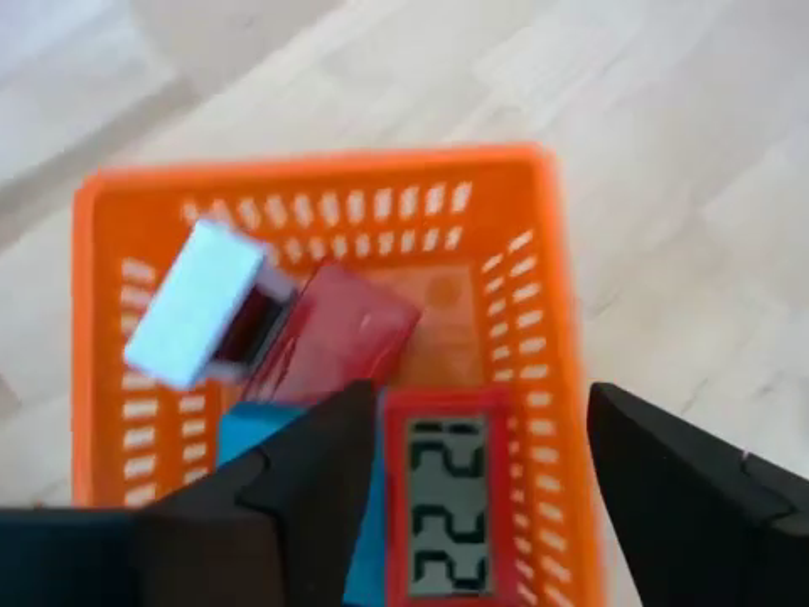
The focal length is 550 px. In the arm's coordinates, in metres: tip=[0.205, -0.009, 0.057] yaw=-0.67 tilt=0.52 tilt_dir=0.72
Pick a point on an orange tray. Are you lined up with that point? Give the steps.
Orange tray: at (535, 321)
Going straight down, the gripper lands at: (439, 403)
Offset right in the image: about 0.021 m
Offset up in the image: about 0.022 m
Image right, in the arm's axes = (cos(yaw), sin(yaw)) = (cos(-0.67), sin(-0.67)) = (0.784, -0.621)
Image up, in the arm's axes = (-sin(yaw), cos(yaw)) = (0.621, 0.784)
Move = offset right * image right + offset up * image up = 0.021 * (0.784, -0.621) + 0.022 * (0.621, 0.784) = (0.030, 0.004) m
Goal = tip + move = (0.205, -0.009) + (0.030, 0.004) = (0.235, -0.005) m
Distance to move = sqrt(0.030^2 + 0.004^2) = 0.030 m
Lined up (within 0.02 m)? 0.030 >= 0.02, so no
